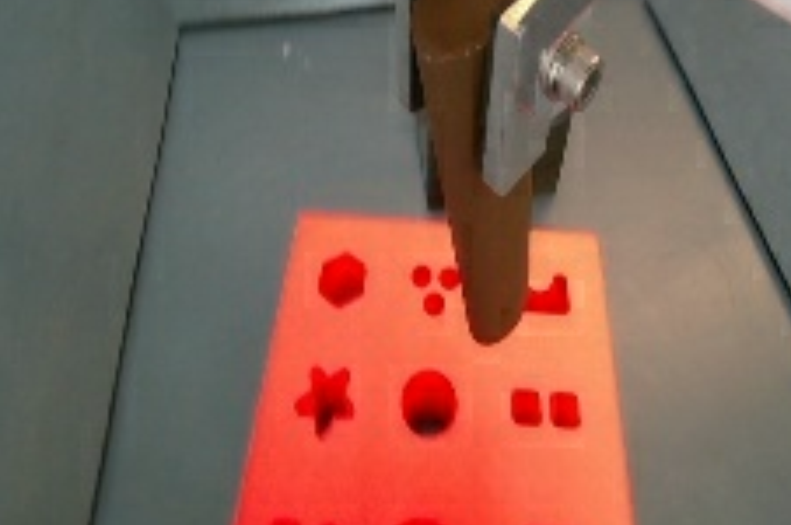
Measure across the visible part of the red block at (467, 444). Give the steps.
True size: about 22.7 cm
Edge pixels: (253, 444), (621, 444)
Size in pixels = 621 - 253 = 368 px
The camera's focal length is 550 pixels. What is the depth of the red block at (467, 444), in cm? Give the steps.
Distance = focal length * true size / size in pixels = 550 * 22.7 / 368 = 33.9 cm
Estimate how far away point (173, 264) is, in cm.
46.0
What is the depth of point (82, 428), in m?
0.370
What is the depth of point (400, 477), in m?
0.328
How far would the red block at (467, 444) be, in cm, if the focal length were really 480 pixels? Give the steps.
Distance = focal length * true size / size in pixels = 480 * 22.7 / 368 = 29.6 cm
